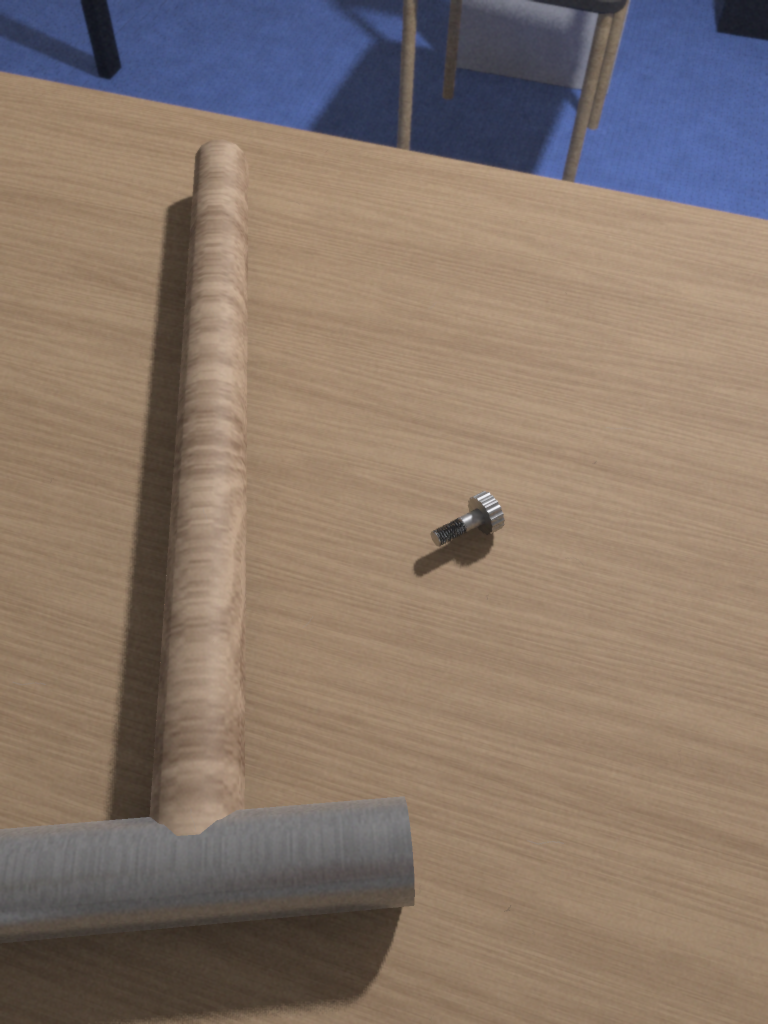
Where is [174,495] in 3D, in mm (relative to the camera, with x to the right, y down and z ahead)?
(-68, -5, 278)

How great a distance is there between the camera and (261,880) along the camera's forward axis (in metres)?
0.206

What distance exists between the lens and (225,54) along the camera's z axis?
7.539ft

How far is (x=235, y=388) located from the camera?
1.000 feet

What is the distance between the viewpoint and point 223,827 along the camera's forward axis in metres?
0.213

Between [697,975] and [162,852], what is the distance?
0.459ft

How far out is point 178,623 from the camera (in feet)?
0.809

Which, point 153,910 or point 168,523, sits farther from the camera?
point 168,523

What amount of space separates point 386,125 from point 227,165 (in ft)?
6.296

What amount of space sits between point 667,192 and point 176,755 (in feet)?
6.785

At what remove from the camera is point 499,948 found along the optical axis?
22.1 centimetres

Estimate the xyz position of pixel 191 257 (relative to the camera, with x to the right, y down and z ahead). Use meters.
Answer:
(-0.078, -0.104, 0.347)

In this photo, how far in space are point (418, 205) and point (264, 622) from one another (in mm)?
231

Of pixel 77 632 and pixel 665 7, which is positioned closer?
pixel 77 632

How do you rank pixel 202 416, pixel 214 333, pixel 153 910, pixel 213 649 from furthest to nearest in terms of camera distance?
pixel 214 333 → pixel 202 416 → pixel 213 649 → pixel 153 910

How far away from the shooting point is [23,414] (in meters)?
0.323

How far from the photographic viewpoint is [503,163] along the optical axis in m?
2.036
